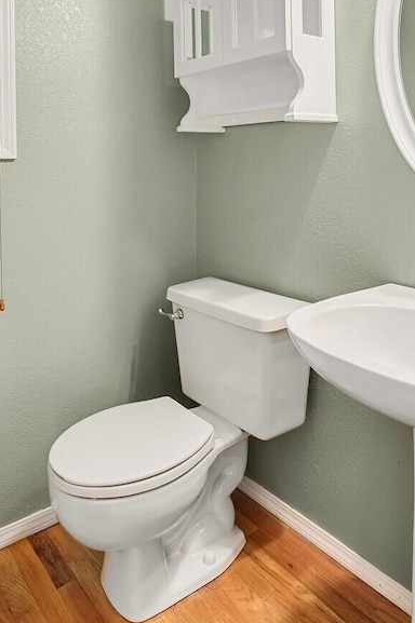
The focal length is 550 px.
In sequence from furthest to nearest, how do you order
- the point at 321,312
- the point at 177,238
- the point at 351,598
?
the point at 177,238
the point at 351,598
the point at 321,312

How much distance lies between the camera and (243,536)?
1.89m

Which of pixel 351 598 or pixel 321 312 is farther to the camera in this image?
pixel 351 598

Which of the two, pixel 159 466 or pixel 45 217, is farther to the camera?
pixel 45 217

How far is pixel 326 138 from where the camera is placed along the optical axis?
5.21 feet

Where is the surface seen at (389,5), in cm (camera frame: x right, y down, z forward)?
(47, -79, 136)

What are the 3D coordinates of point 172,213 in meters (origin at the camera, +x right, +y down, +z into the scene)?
(-0.13, -0.38, 2.09)

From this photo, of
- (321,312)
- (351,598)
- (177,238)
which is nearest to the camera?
(321,312)

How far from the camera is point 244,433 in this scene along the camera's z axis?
5.93 feet

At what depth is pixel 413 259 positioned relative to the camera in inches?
56.2

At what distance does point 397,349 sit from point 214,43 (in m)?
1.05

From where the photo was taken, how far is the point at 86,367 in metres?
1.97

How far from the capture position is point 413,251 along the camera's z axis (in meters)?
1.42

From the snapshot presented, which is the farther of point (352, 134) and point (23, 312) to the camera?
point (23, 312)

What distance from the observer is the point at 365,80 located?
1.45m

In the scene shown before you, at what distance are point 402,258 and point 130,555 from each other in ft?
3.59

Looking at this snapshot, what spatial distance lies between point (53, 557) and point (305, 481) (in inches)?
32.9

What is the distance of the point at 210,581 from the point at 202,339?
0.71 meters

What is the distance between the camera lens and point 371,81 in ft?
4.72

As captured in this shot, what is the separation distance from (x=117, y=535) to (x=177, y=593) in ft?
1.14

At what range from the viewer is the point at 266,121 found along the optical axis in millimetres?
1621

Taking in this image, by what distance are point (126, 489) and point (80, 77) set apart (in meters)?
1.27

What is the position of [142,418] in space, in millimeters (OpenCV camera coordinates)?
(-197, 317, 1722)
